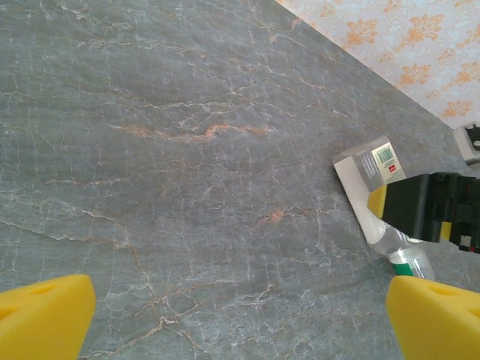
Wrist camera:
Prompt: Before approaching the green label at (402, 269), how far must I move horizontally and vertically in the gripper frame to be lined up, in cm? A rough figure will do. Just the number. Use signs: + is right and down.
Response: (+21, +19)

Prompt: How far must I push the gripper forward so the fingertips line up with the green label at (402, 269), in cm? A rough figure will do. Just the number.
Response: 22

